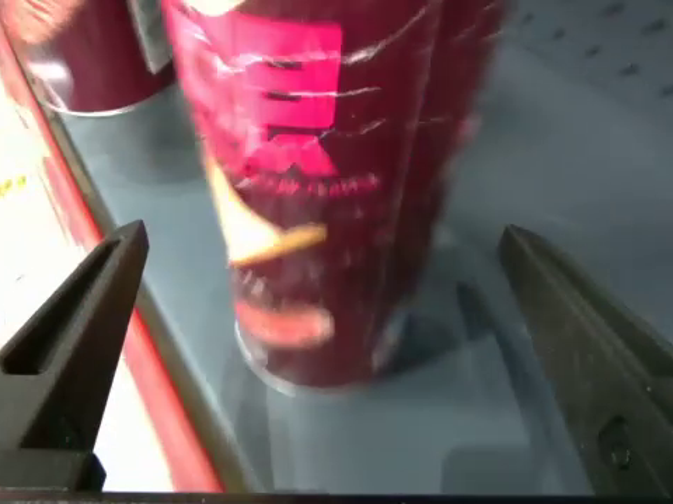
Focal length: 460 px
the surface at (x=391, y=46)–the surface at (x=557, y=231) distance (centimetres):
20.7
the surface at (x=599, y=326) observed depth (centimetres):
9.1
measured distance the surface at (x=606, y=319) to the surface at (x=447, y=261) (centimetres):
14.0
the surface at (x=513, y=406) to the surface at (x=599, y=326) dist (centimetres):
11.1
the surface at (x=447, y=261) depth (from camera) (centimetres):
23.3
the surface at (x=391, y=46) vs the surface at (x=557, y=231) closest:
surface at (x=391, y=46)
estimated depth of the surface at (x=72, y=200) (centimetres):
23.0
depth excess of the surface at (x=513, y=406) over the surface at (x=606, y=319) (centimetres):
9.7
